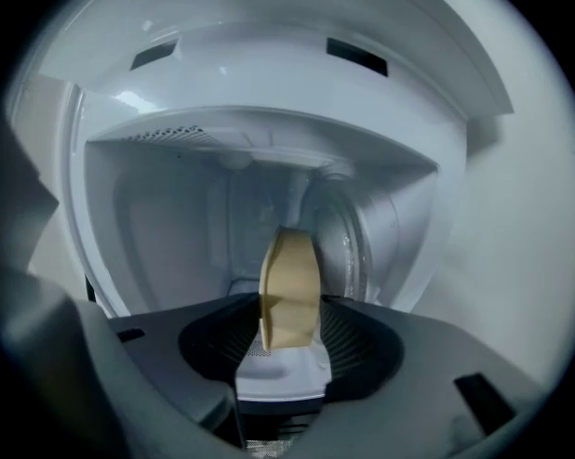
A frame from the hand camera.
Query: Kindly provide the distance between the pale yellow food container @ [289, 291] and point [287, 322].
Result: 1.1 in.
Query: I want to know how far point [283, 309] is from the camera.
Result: 3.8 in.
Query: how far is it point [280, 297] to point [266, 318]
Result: 0.8 in.
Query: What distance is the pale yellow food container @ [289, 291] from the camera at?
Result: 3.9 in.
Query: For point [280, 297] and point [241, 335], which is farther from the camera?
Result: Point [280, 297].
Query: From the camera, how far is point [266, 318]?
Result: 3.8 in.
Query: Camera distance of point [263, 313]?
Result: 3.8 in.
